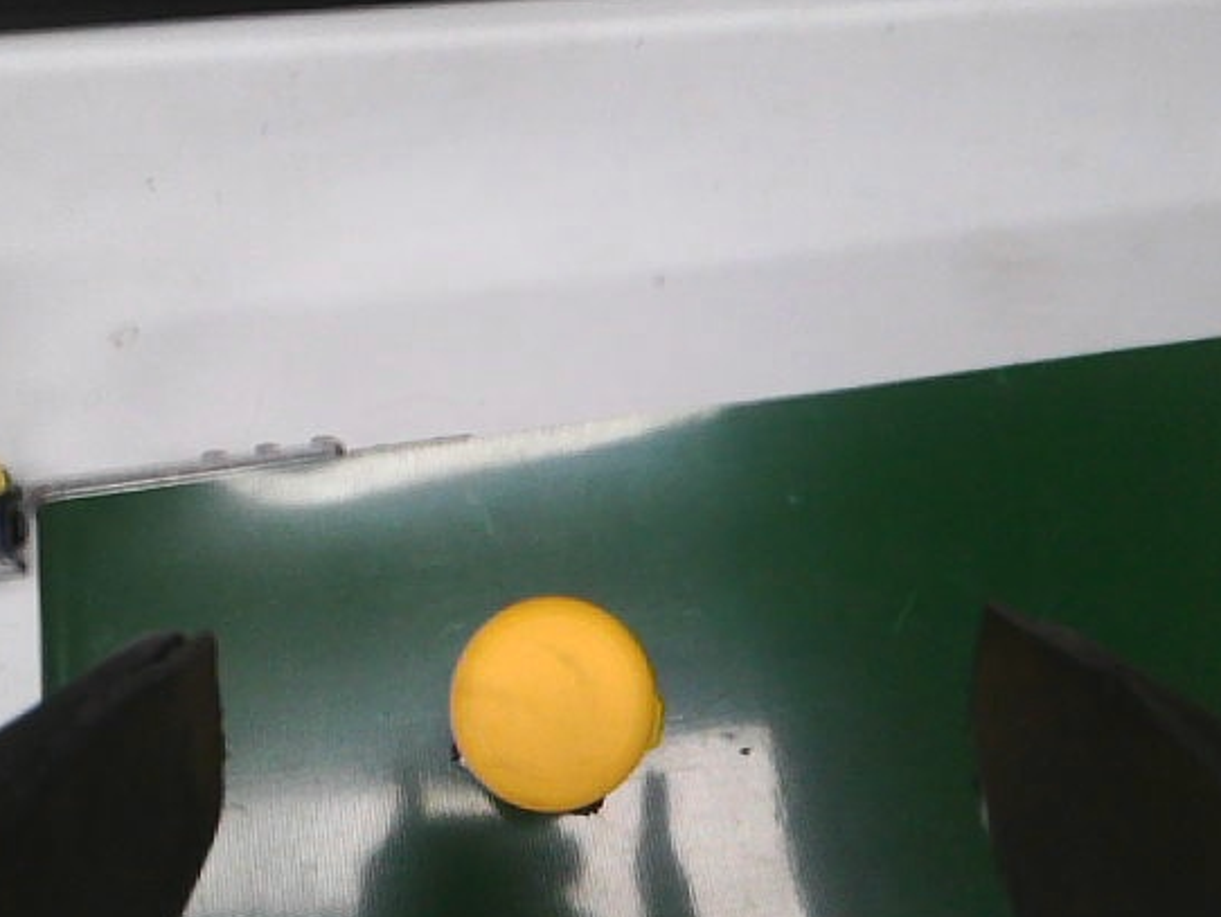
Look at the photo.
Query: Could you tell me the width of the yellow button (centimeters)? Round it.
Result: About 4 cm
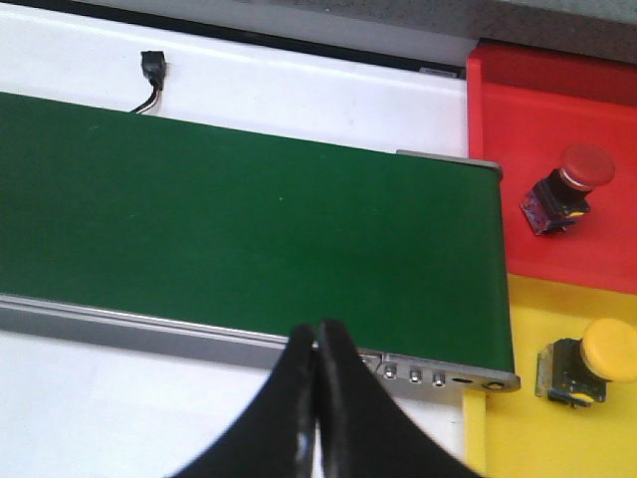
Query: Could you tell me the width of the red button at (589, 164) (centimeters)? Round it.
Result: About 4 cm
